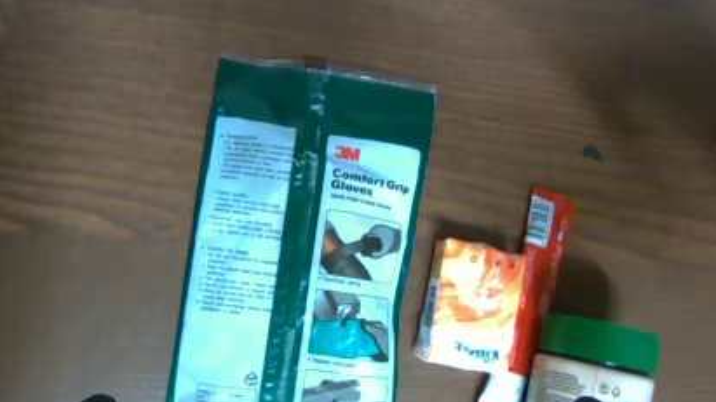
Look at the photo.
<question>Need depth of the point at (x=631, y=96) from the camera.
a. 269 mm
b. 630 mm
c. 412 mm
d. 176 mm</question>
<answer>c</answer>
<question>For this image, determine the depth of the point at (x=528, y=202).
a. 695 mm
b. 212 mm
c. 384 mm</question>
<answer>c</answer>
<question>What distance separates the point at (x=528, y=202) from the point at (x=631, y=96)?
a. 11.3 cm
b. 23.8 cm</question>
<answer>a</answer>
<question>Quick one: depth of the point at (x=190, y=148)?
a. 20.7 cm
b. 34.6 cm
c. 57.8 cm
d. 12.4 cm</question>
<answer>b</answer>
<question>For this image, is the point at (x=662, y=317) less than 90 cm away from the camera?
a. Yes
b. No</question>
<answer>a</answer>
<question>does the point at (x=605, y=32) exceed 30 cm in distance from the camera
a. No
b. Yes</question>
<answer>b</answer>
